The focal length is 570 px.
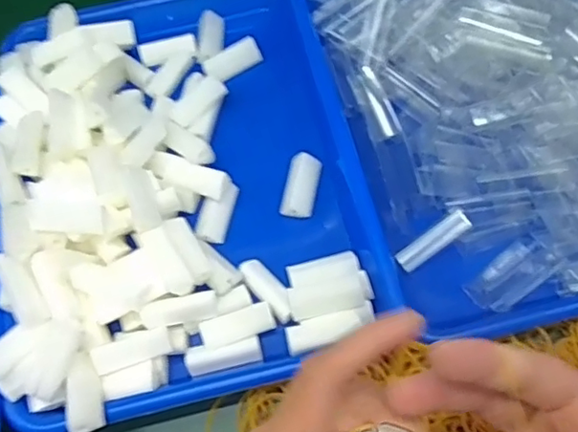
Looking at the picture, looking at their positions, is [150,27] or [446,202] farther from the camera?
[150,27]

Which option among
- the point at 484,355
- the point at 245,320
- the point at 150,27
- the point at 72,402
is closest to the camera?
the point at 484,355

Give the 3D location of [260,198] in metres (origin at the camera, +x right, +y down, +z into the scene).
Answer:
(-0.020, -0.013, 0.413)

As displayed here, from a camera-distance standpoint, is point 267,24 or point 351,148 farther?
point 267,24

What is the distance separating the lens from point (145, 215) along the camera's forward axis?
363 millimetres

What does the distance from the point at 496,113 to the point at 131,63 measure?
281 mm

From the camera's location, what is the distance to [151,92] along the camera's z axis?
450 millimetres

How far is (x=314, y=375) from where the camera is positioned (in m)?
0.20

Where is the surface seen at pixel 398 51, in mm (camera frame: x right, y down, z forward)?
(80, -120, 416)

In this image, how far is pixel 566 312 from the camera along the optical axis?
36.0 cm

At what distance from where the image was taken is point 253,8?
484mm

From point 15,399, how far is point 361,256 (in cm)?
22.5

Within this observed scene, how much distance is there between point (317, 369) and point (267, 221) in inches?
8.21

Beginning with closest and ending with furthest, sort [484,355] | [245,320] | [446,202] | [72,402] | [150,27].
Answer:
[484,355]
[72,402]
[245,320]
[446,202]
[150,27]

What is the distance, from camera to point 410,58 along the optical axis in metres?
0.41

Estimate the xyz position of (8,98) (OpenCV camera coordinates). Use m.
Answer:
(-0.201, -0.084, 0.409)

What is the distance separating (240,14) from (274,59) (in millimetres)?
57

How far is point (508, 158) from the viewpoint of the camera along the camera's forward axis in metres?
0.40

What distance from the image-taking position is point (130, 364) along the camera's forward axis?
34.1cm

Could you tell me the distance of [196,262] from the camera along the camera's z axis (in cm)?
36.3

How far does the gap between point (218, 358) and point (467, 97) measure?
9.60 inches

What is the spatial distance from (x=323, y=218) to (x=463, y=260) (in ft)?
0.33
